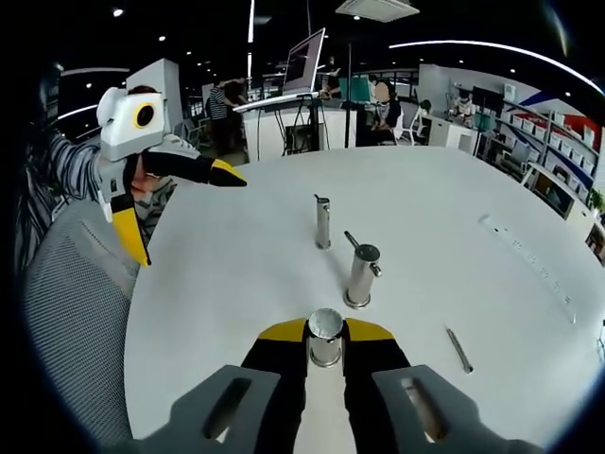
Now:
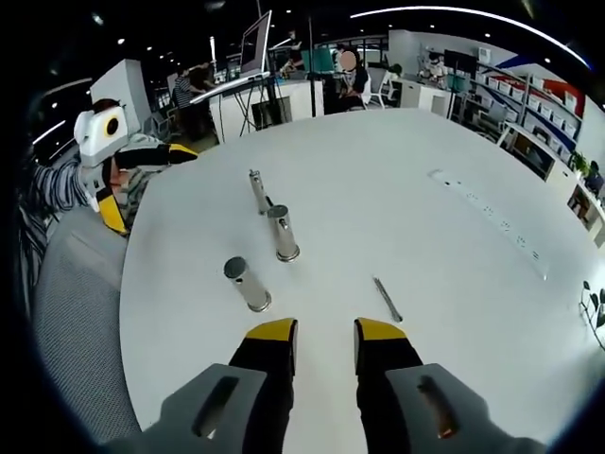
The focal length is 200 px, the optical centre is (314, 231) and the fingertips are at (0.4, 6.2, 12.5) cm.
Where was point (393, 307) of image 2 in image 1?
[463, 357]
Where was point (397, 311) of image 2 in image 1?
[468, 362]
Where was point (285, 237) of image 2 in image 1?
[365, 284]
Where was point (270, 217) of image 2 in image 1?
[358, 258]
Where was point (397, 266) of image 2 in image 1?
[465, 315]
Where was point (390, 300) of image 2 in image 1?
[461, 350]
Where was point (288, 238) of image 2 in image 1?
[367, 285]
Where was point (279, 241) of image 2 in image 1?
[355, 286]
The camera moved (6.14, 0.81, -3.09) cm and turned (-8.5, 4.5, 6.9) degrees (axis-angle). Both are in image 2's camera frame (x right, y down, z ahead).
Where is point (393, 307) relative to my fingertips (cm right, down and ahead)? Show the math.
In image 1: (463, 357)
Lens distortion: too large to triangulate
Estimated depth ≈ 17.2 cm
Right of the camera ≈ 7.6 cm
Down from the camera ≈ 7.3 cm
From the fingertips = (right, down, depth) - fingertips = (7.6, 7.3, 17.2) - (0.4, 6.2, 12.5) = (7.2, 1.1, 4.7) cm
Between the fingers? no
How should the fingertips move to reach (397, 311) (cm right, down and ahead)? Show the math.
In image 1: (468, 362)
Lens distortion: too large to triangulate
Estimated depth ≈ 17.0 cm
Right of the camera ≈ 8.0 cm
Down from the camera ≈ 7.7 cm
From the fingertips = (right, down, depth) - fingertips = (8.0, 7.7, 17.0) - (0.4, 6.2, 12.5) = (7.6, 1.5, 4.5) cm
Between the fingers? no
